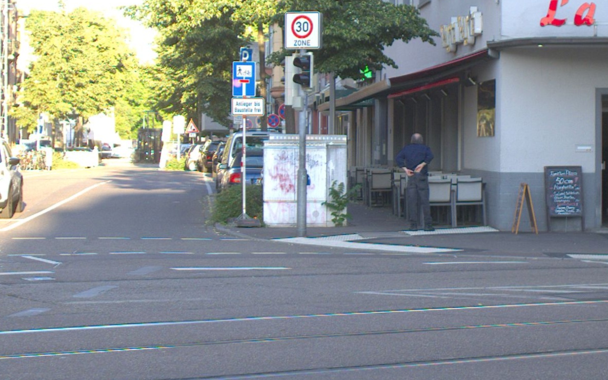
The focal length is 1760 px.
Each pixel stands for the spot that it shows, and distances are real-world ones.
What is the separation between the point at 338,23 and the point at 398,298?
12263 millimetres

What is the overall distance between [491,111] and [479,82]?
120 cm

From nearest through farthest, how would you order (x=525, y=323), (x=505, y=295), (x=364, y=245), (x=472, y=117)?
(x=525, y=323), (x=505, y=295), (x=364, y=245), (x=472, y=117)

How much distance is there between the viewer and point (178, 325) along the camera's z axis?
46.5 feet

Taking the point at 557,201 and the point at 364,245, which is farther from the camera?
the point at 557,201

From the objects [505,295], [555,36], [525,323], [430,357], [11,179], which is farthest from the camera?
[11,179]

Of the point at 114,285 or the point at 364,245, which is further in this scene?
the point at 364,245

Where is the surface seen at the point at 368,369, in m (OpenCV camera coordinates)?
(0.42, 1.16, 11.49)

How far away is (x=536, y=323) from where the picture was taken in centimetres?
1447

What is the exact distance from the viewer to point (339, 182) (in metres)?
31.5

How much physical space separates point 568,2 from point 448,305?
1496 centimetres

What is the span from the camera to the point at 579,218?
1183 inches

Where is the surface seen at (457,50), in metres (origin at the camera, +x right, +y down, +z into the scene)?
(3.29, -2.98, 37.70)

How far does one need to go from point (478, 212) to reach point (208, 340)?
72.0ft

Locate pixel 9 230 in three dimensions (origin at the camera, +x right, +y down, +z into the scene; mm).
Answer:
(-4888, 658, 29140)

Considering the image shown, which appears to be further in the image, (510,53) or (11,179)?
(11,179)

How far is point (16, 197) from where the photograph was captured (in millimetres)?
32914

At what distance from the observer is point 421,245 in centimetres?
2706

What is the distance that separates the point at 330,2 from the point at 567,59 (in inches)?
185

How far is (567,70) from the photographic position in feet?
98.8

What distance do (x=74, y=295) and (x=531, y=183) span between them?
14783mm

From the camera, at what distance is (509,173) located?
31.1m

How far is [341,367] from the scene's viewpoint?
1155cm
